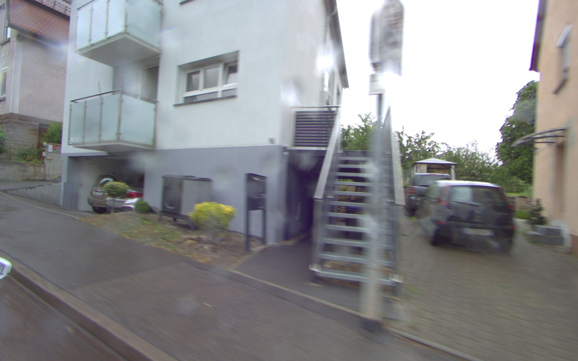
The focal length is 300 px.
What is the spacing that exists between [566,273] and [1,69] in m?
23.9

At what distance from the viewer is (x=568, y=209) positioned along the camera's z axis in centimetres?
689

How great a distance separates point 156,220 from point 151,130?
2.61m

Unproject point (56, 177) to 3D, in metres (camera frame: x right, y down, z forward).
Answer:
(-10.87, -0.52, 13.81)

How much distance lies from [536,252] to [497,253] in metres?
0.89

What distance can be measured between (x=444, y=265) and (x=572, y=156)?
4.38 m

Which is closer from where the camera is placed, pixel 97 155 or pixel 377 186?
pixel 377 186

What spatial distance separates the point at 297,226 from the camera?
843 cm

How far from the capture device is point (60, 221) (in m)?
6.49

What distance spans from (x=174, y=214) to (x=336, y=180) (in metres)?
3.84

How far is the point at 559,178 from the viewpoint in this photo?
7.99 metres

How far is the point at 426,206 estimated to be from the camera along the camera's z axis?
25.0ft

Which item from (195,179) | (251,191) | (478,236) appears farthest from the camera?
(195,179)

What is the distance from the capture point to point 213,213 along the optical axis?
499cm

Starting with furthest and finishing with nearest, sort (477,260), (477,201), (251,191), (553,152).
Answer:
(553,152), (477,201), (477,260), (251,191)

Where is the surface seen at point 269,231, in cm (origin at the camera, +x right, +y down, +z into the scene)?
(-45, 88, 639)

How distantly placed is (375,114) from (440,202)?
174 inches

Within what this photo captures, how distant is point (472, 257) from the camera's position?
6.03m

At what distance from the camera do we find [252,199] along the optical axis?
215 inches

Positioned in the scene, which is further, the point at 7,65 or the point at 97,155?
the point at 7,65

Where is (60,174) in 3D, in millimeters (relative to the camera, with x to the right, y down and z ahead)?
(-10802, -624, 13931)

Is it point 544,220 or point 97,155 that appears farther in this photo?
point 97,155

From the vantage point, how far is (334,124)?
22.4ft
